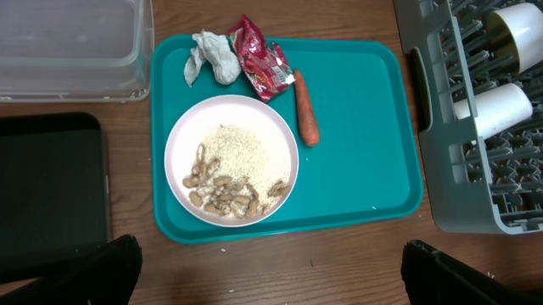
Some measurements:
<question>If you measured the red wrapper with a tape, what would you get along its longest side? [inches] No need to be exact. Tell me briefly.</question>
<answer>Around 5 inches long.</answer>
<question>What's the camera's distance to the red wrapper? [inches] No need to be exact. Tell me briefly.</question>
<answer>The depth is 17 inches.</answer>
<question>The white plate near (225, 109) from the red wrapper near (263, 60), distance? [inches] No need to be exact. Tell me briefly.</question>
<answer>Approximately 4 inches.</answer>
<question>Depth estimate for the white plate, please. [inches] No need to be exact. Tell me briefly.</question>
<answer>It's roughly 16 inches from the lens.</answer>
